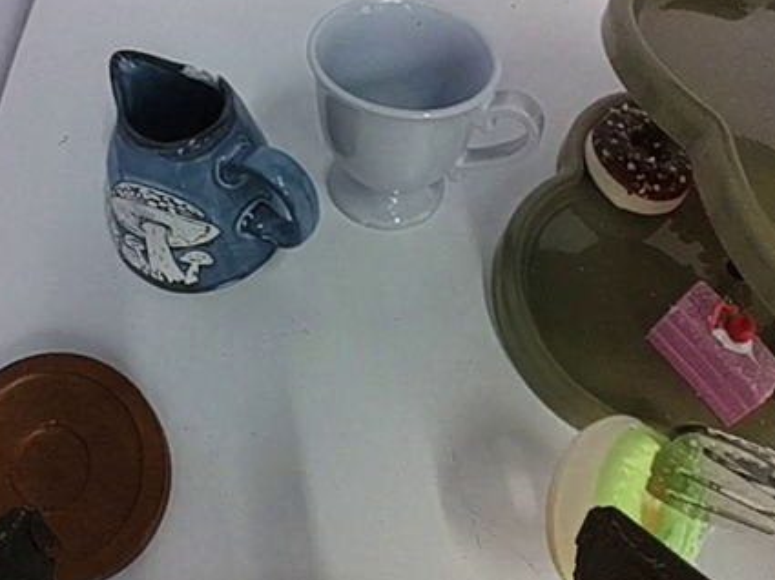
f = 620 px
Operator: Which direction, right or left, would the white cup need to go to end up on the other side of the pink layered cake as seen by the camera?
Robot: Right
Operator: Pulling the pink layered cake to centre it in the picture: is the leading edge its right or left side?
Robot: Left
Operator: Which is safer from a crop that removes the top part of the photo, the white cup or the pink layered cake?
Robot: The pink layered cake
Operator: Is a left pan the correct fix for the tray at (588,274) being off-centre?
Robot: No
